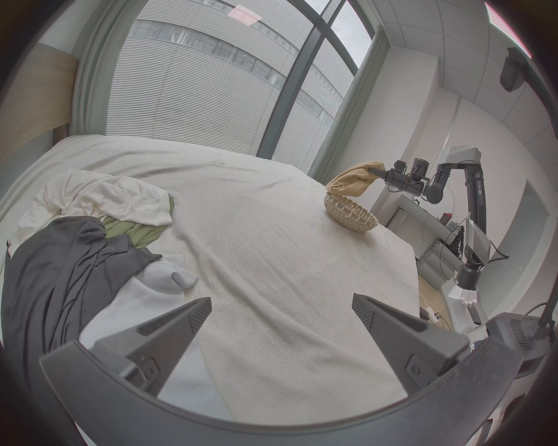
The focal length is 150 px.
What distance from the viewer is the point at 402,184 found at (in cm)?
41.6

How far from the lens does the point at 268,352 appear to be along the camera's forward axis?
15.0 cm

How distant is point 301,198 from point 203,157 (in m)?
0.53

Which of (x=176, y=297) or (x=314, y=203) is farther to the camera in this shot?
(x=314, y=203)

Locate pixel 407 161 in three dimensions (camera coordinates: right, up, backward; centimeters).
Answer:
(179.2, 86.3, -160.5)

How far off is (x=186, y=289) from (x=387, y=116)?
246.6cm

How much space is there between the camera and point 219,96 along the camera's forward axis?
910 millimetres

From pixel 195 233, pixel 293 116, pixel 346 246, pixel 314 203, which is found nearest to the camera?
pixel 195 233

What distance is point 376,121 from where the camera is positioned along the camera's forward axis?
60.27 inches

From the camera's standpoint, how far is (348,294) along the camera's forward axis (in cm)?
28.7

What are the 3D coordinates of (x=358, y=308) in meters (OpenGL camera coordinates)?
(0.050, -0.054, -0.081)

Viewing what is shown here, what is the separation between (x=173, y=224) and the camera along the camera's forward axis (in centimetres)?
25.9

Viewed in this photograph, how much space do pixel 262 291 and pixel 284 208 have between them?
1.114 feet

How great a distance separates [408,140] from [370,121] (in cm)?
55.5

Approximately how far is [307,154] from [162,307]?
1949mm

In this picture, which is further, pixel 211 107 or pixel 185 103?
pixel 211 107

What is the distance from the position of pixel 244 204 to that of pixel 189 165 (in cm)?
29.3

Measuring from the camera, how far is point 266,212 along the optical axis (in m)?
0.45

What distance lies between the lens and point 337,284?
11.95 inches

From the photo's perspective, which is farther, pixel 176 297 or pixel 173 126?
pixel 173 126

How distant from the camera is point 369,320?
0.07m

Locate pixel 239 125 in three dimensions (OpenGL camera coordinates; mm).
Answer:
(-345, 864, -1163)

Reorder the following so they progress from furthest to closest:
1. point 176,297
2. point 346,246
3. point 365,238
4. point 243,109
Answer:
point 243,109 > point 365,238 > point 346,246 > point 176,297
